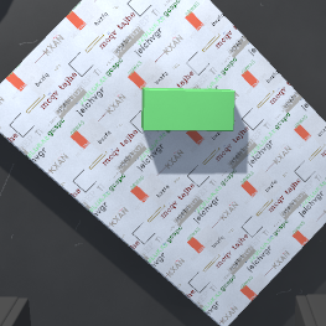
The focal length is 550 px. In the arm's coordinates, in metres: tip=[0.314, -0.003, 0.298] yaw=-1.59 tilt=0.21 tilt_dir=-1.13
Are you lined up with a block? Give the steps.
Block: at (187, 109)
Going straight down, the gripper lands at: (118, 148)
Gap right in the picture ≈ 0.044 m
Gap up in the picture ≈ 0.026 m
Picture right, in the arm's axes = (cos(yaw), sin(yaw)) = (cos(-1.59), sin(-1.59)) = (-0.019, -1.000)
Picture up, in the arm's axes = (-sin(yaw), cos(yaw)) = (1.000, -0.019)
Move = gap right · picture right + gap up · picture up = 0.044 · (-0.019, -1.000) + 0.026 · (1.000, -0.019) = (0.025, -0.044) m
Target = tip + move = (0.314, -0.003) + (0.025, -0.044) = (0.339, -0.047) m
Distance to move = √(0.025² + (-0.044)²) = 0.051 m
Lined up (within 0.02 m)? 0.051 ≥ 0.02, so no
